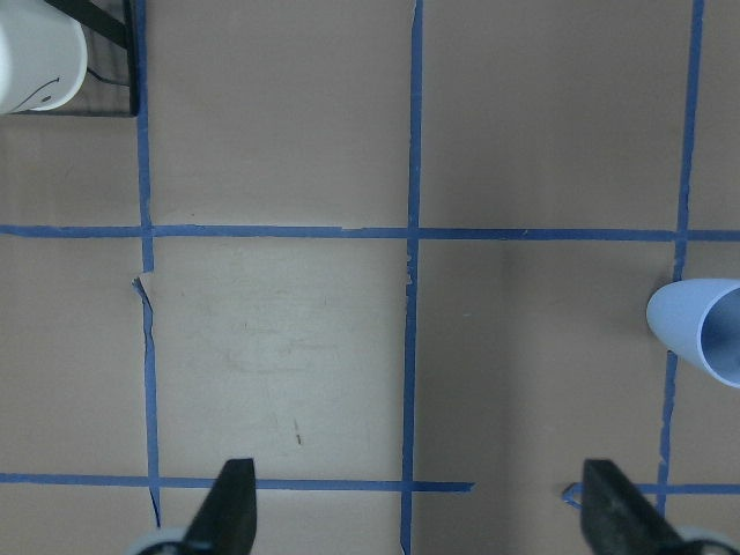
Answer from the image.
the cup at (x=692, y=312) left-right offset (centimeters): right by 22.3
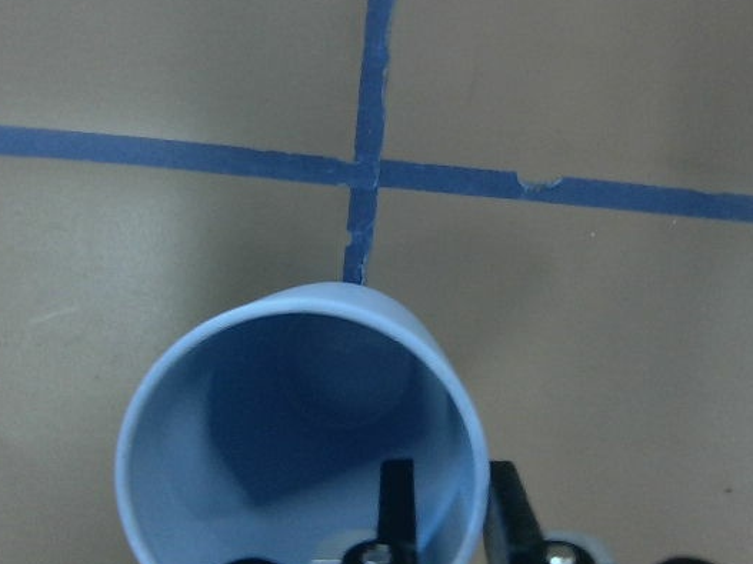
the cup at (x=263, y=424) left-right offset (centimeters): left by 5.5
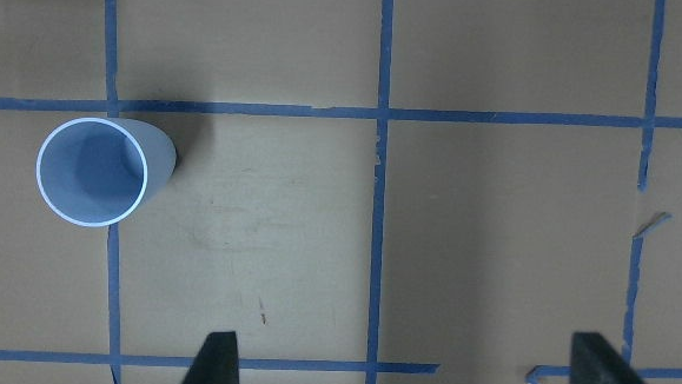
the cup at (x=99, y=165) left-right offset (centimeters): left by 23.3
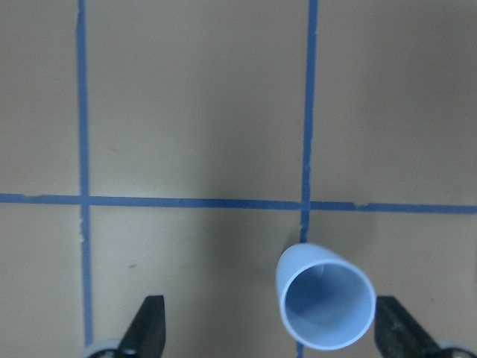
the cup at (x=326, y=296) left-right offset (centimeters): right by 7.6
